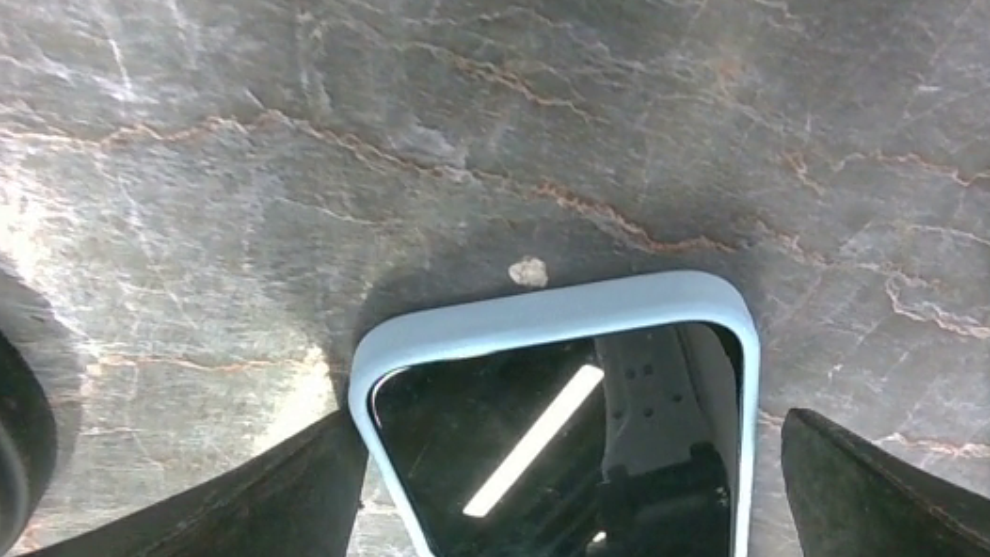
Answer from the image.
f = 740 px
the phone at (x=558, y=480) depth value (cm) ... 15
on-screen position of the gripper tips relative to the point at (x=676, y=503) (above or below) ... above
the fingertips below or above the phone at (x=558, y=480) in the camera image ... above
